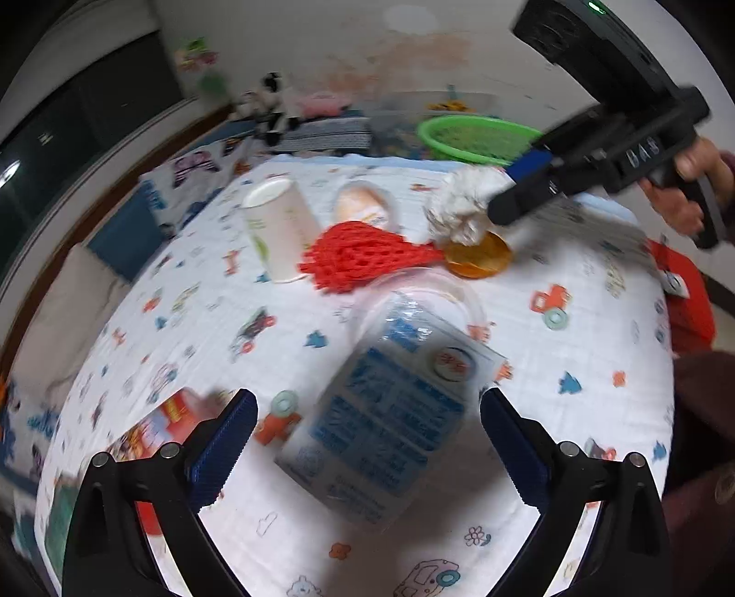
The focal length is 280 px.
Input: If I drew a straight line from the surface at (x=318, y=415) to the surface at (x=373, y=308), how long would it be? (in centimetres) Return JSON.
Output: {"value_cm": 11.4}
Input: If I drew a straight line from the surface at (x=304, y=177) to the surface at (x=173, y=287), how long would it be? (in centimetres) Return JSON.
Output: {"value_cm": 26.1}
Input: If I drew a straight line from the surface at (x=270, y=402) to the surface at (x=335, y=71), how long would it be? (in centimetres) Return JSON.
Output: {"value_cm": 135.7}
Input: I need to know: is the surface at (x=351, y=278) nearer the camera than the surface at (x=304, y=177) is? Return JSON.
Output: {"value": true}
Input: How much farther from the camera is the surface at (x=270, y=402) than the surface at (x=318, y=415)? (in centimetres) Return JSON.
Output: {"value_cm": 6.6}
